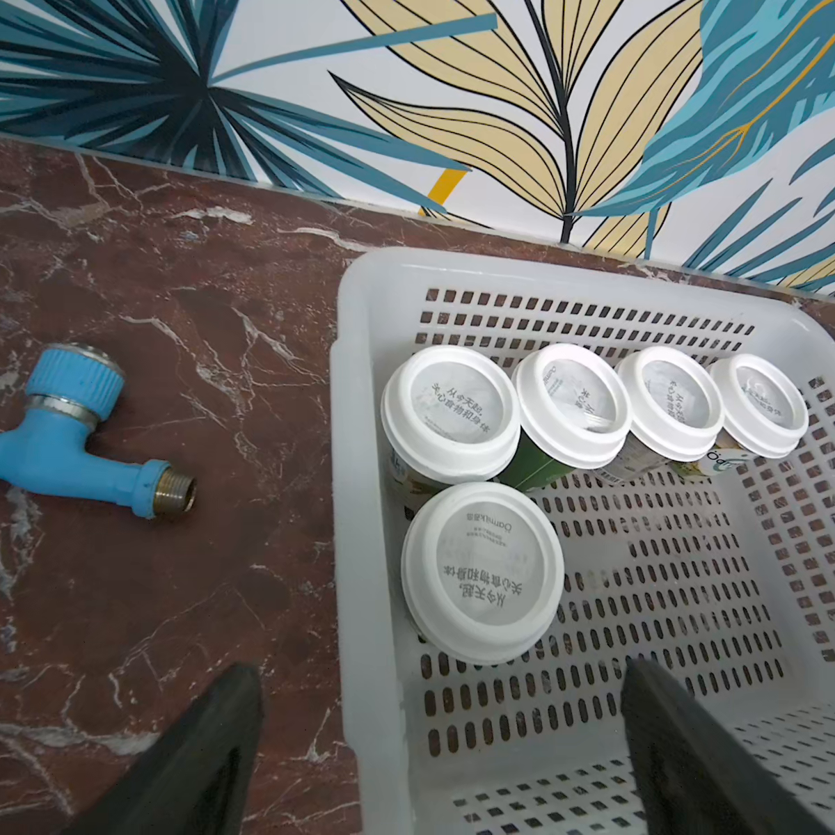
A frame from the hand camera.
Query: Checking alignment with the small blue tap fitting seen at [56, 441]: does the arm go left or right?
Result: My answer: left.
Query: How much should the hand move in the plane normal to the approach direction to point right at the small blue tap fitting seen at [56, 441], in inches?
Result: Go 7.4 in left and 1.0 in down.
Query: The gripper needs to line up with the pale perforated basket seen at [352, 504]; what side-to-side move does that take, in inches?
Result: It comes to 1.3 in left.
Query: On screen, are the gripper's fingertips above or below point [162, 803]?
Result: In the image, the gripper's fingertips are above point [162, 803].
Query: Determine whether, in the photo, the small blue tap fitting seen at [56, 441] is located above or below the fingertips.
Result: The small blue tap fitting seen at [56, 441] appears above the fingertips in the photo.
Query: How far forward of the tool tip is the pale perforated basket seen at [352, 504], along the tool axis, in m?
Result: Around 0.076 m to go.
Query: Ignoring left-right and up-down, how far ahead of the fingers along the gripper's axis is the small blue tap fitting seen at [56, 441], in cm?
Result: That'd be 13.5 cm.
